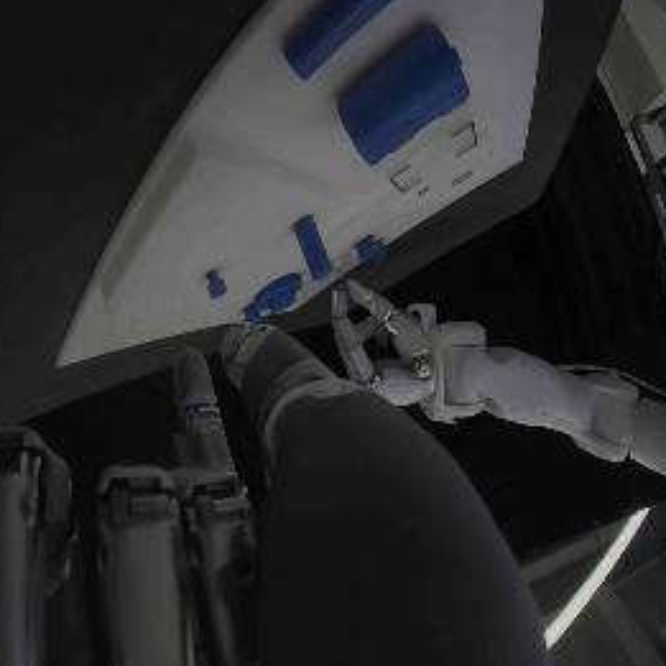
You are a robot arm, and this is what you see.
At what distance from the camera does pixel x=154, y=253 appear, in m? 0.170
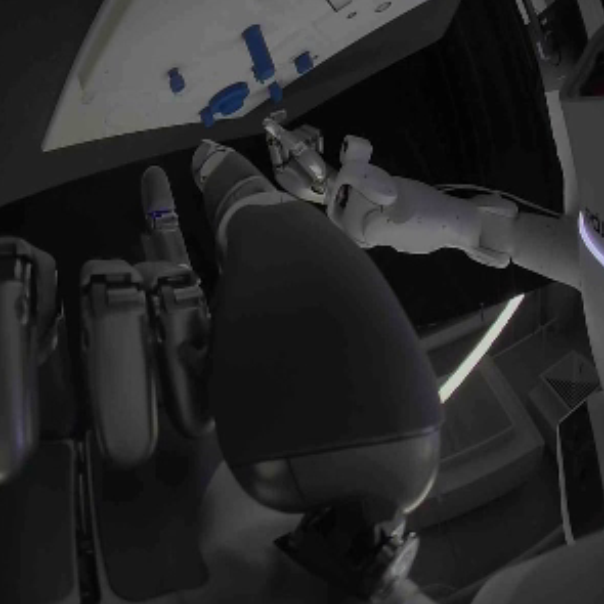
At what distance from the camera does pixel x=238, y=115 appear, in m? 0.445
